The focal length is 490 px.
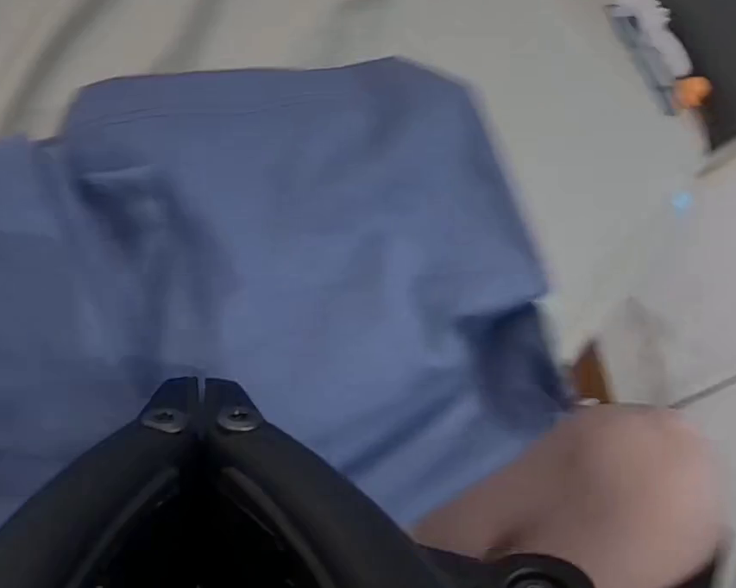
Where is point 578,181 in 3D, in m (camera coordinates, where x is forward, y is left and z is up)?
(0.328, -0.151, 0.068)

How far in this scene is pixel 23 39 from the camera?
12.6cm

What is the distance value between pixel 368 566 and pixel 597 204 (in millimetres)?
334

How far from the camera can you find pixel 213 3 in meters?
0.177

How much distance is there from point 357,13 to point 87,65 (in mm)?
147

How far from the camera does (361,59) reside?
0.221 meters

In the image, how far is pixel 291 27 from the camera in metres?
0.198

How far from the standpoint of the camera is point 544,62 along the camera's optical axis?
0.348 m

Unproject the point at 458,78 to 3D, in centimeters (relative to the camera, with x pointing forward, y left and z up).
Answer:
(26.8, -5.8, 12.0)

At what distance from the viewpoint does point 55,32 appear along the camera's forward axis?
13.3 centimetres

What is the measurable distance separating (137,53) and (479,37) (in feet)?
0.763

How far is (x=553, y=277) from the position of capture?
0.280m

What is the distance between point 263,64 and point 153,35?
0.159 ft

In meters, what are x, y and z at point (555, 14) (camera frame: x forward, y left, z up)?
(0.400, -0.194, 0.241)

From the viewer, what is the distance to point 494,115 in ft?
0.923

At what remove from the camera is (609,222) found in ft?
1.131
